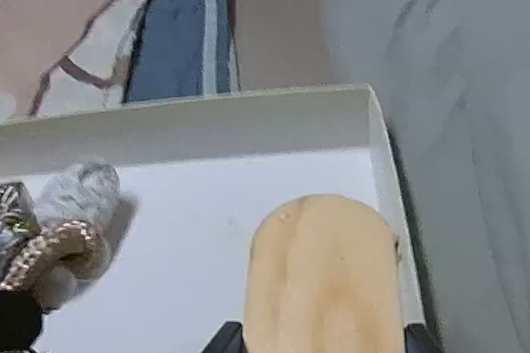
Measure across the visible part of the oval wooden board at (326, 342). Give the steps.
True size ≈ 3.7 cm
Endpoints: (243, 342), (403, 342)
Size in pixels = 403 − 243 = 160 px
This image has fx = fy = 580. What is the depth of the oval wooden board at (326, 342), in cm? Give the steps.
Distance = focal length × true size / size in pixels = 580 × 3.7 / 160 = 13.4 cm
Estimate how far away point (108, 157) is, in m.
0.390
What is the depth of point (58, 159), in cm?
38.6
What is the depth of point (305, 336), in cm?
13.1
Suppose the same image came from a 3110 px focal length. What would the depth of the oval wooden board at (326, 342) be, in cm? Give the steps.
Distance = focal length × true size / size in pixels = 3110 × 3.7 / 160 = 71.9 cm
